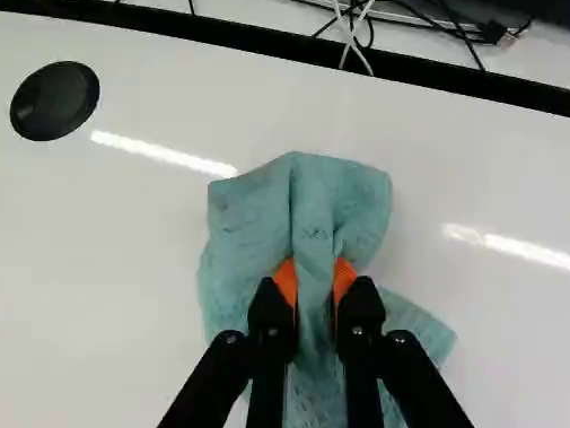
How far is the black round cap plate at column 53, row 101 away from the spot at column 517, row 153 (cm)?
Somewhere around 43.4 cm.
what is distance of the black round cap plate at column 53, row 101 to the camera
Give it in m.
I'd estimate 0.279 m.
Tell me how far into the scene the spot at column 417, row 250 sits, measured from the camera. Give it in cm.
Approximately 20.7 cm.
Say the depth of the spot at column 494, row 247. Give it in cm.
About 20.1 cm from the camera.
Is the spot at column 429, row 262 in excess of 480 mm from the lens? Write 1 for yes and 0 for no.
0
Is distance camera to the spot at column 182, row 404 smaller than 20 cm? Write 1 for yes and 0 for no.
1
